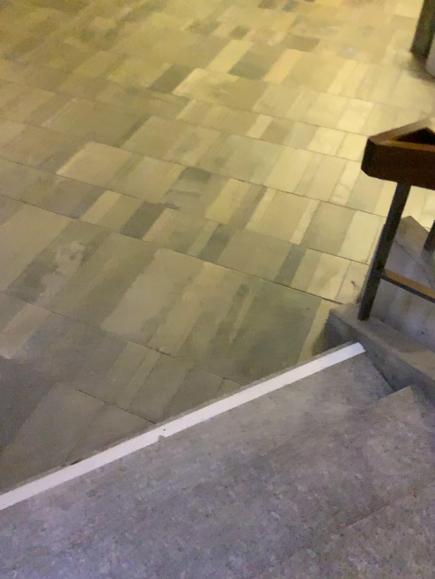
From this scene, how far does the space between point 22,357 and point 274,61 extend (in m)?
3.12

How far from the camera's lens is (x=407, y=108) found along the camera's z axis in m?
3.43

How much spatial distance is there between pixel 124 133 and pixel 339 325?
2055 mm

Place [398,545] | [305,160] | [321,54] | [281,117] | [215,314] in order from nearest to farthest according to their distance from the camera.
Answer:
[398,545] → [215,314] → [305,160] → [281,117] → [321,54]

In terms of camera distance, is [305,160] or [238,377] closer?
[238,377]

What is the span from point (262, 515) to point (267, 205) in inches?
70.6

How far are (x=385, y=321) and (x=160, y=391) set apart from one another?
101 cm

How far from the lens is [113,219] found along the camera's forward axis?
274 cm

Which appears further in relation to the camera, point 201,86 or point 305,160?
point 201,86

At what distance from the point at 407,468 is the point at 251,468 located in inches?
19.0

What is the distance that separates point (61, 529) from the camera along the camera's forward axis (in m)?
1.54

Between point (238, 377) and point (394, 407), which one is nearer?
point (394, 407)

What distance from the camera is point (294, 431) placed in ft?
5.62

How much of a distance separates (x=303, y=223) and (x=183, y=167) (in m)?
0.88

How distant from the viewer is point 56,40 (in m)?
4.30

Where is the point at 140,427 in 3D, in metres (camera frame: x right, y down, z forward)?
(-0.30, 0.58, 1.92)

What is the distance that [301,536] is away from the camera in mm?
1351

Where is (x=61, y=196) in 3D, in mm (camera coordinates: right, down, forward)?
(-933, -521, 2885)

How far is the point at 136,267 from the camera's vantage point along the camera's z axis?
8.21ft

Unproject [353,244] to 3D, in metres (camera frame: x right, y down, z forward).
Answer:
(0.73, -0.21, 2.57)

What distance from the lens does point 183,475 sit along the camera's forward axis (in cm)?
162

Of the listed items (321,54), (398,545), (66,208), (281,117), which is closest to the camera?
(398,545)

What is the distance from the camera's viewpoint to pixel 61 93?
369 cm
